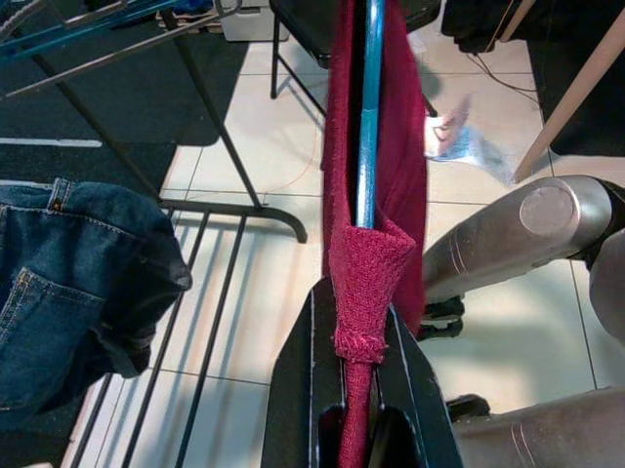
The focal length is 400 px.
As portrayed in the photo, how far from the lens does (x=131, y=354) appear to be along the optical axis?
1.346ft

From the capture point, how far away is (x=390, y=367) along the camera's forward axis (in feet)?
0.236

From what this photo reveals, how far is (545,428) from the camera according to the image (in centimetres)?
38.5

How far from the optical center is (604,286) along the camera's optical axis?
0.357 metres

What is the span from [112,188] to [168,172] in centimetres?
106.4

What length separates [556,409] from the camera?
1.261ft

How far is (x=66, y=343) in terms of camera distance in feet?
1.041

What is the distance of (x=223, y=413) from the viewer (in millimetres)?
884

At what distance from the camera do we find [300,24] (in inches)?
39.51

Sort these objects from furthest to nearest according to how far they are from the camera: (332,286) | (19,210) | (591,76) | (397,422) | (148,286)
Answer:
(591,76) > (148,286) > (19,210) > (332,286) > (397,422)

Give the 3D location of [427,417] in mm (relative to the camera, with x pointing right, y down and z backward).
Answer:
(19, 30, -65)

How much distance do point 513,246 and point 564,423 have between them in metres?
0.177

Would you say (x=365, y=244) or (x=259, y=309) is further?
(x=259, y=309)

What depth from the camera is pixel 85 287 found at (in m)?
0.309

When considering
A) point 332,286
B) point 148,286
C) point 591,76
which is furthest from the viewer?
point 591,76

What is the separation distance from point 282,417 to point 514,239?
0.430 meters

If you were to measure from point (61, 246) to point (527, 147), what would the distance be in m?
1.228

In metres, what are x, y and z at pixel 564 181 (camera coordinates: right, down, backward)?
(0.251, -0.050, -0.394)

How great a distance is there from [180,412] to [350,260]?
0.969 metres

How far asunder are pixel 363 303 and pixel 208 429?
36.77 inches

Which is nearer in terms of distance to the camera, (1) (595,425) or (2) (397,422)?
(2) (397,422)

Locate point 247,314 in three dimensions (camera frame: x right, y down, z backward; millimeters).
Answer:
(-166, 207, -999)

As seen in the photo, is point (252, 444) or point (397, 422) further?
point (252, 444)
